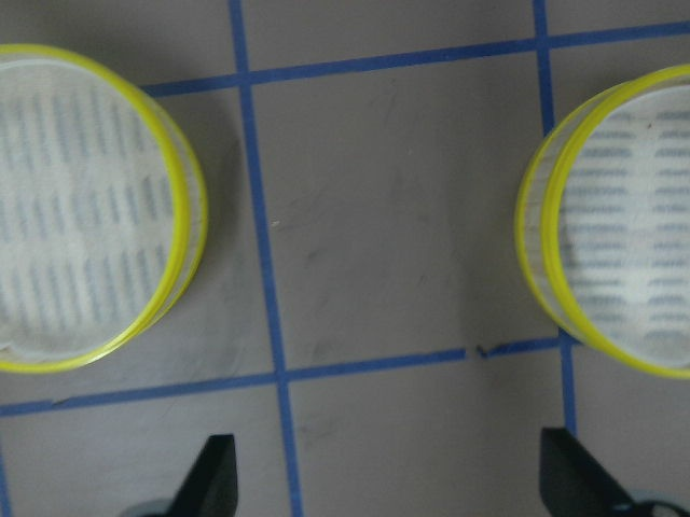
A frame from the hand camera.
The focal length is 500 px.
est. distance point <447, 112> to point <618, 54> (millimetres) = 143
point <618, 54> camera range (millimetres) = 394
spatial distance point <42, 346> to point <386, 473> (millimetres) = 291
